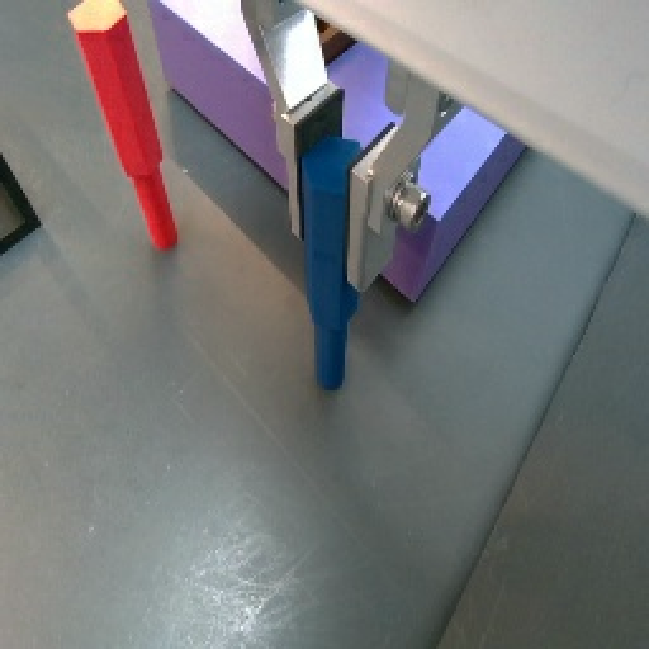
nearest pick (pixel <594, 520>, pixel <280, 498>) = pixel <594, 520>
nearest pick (pixel <338, 290>, pixel <295, 361>) = pixel <338, 290>
nearest pick (pixel <36, 62>, pixel <54, 404>) = pixel <54, 404>
measured depth of pixel <406, 371> (centimetres) = 21.0
